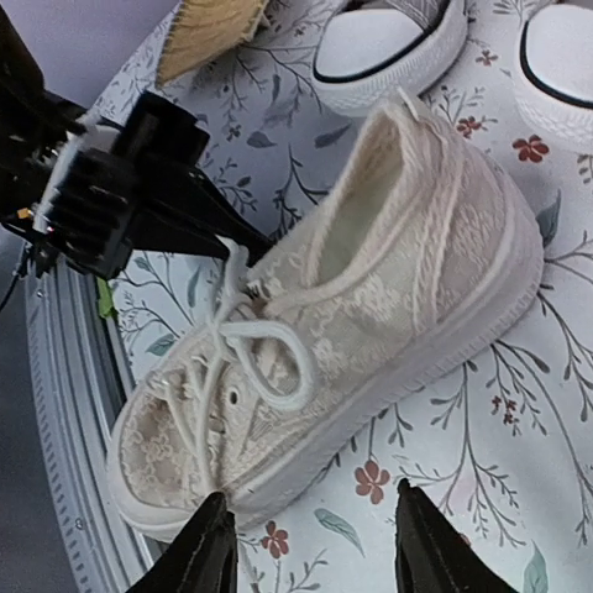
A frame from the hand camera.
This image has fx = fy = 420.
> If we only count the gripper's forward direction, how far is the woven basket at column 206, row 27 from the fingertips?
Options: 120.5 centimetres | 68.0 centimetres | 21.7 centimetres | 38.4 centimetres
38.4 centimetres
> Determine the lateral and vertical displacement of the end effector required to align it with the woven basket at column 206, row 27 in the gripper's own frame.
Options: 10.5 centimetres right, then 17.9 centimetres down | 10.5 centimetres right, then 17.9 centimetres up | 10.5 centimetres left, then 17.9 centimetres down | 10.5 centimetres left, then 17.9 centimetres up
10.5 centimetres left, then 17.9 centimetres up
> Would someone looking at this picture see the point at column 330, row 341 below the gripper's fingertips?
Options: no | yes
no
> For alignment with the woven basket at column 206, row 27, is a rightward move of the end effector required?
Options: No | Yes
No
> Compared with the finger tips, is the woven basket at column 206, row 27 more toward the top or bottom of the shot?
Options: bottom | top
top
